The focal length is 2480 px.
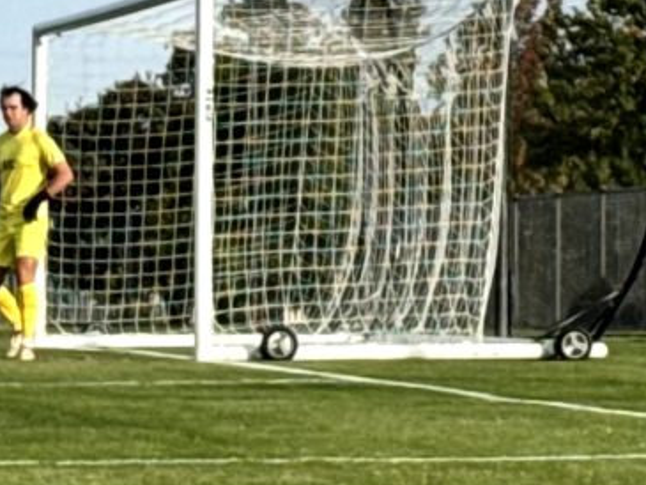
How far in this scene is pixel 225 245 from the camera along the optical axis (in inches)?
925

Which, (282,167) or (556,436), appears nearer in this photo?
(556,436)

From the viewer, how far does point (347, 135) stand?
78.3 feet

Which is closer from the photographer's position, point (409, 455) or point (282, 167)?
point (409, 455)

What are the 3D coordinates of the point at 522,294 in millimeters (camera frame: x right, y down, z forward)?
(3096, 812, 38381)

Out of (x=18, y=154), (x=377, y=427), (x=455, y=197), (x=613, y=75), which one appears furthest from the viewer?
(x=613, y=75)

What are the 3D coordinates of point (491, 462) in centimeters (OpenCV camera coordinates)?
(68, 90, 1011)

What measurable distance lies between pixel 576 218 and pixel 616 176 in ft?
21.4

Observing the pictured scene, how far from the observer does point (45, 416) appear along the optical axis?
13.2 m

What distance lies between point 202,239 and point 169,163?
165 inches

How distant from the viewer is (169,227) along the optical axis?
2387 cm

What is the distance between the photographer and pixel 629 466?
32.4 feet

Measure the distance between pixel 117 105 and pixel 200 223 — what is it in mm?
4554

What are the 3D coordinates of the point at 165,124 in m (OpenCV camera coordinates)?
(-1.53, -1.15, 24.41)

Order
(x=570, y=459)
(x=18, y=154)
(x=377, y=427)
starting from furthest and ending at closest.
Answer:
(x=18, y=154) → (x=377, y=427) → (x=570, y=459)

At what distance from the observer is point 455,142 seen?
23317 mm

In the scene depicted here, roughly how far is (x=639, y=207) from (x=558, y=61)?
5.36 metres

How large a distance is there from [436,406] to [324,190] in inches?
382

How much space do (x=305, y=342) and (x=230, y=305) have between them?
7.35 feet

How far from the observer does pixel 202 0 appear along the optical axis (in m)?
20.2

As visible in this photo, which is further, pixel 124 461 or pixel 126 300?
pixel 126 300

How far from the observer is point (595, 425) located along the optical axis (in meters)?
12.4

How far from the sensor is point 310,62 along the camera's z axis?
22606mm
